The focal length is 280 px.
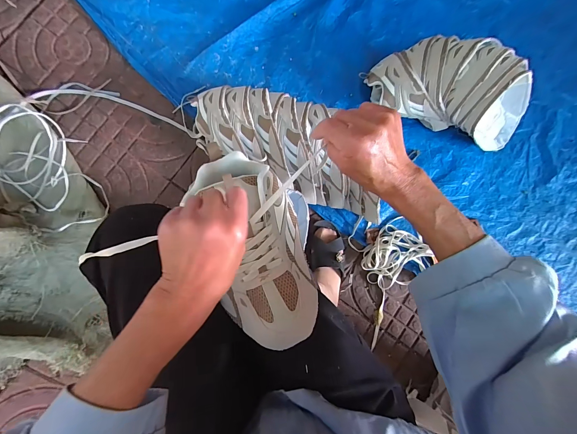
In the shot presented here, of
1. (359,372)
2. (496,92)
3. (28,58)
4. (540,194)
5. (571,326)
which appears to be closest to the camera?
(571,326)

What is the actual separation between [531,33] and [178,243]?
1.132 meters

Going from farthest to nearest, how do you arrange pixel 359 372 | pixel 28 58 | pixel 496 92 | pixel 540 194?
pixel 540 194 > pixel 28 58 > pixel 496 92 > pixel 359 372

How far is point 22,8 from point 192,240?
90.9 centimetres

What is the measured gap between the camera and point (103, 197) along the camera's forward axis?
0.652 meters

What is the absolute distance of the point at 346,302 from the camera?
71.5 cm

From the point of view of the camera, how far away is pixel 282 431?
31.1cm

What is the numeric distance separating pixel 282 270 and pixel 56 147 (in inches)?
25.36

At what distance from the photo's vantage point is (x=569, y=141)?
0.772 m

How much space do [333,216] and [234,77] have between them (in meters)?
0.445

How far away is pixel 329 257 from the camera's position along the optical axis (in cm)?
64.6

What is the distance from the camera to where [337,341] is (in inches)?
14.11

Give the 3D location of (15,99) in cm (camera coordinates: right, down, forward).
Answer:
(-60.8, -26.2, 61.2)

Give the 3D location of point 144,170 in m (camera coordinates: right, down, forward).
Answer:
(-0.355, -0.113, 0.679)

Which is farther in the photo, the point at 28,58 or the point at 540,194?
the point at 540,194

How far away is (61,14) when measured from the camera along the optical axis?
2.233ft

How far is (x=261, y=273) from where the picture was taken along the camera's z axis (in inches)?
12.88

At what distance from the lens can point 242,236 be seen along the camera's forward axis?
23.4 cm

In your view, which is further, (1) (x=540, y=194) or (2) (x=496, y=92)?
(1) (x=540, y=194)

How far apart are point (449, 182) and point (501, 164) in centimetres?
16.1

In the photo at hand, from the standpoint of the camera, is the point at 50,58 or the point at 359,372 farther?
the point at 50,58

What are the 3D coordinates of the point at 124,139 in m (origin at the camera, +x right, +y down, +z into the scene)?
(-0.405, -0.190, 0.680)

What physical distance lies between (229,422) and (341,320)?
0.186 m
